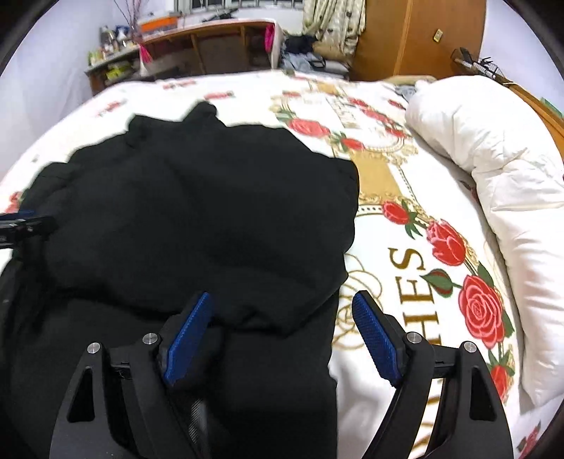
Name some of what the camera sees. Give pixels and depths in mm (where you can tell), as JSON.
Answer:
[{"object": "garment", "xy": [197, 211], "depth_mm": 153}, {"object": "rolled white duvet", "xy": [494, 176]}, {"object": "wooden wardrobe", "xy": [416, 35]}, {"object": "bedspread", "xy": [405, 282], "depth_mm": 223}]

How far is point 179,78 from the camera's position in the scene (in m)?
1.237

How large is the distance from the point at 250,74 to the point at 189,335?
1081 millimetres

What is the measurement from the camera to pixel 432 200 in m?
0.325

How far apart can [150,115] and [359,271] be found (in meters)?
0.651

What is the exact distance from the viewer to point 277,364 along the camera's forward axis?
13.2 cm

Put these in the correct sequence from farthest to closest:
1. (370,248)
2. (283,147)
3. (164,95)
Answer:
(164,95) > (370,248) > (283,147)

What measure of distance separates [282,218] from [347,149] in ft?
1.021

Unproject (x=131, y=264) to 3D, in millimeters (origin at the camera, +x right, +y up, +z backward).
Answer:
(-111, -21, -133)

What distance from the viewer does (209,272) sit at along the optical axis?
0.481ft

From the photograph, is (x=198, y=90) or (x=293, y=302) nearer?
(x=293, y=302)

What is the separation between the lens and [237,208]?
15.1 cm

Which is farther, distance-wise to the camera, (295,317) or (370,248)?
(370,248)

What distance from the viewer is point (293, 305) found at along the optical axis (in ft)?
0.449

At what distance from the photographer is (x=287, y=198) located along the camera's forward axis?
0.525ft

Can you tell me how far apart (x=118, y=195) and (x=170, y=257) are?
0.084 m

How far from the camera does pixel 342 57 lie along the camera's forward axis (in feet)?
3.656

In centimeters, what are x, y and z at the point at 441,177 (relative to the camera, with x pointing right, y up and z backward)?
(36.5, 13.6, -37.8)
